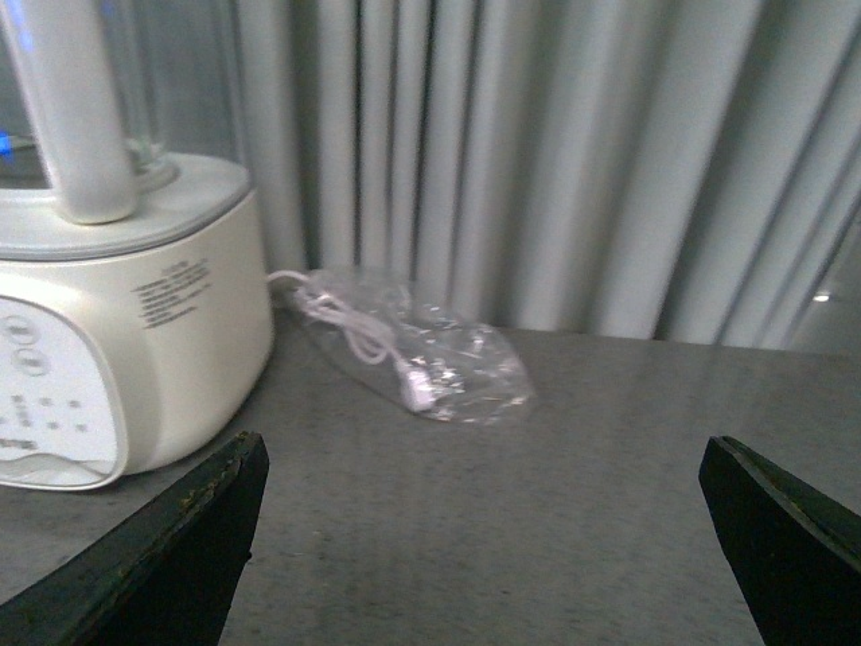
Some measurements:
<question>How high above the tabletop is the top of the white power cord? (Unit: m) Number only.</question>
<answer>0.037</answer>
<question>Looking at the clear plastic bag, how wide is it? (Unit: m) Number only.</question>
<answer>0.094</answer>
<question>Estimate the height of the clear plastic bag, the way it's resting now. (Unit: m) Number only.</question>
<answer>0.059</answer>
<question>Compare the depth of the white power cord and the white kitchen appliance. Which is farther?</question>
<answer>white power cord</answer>
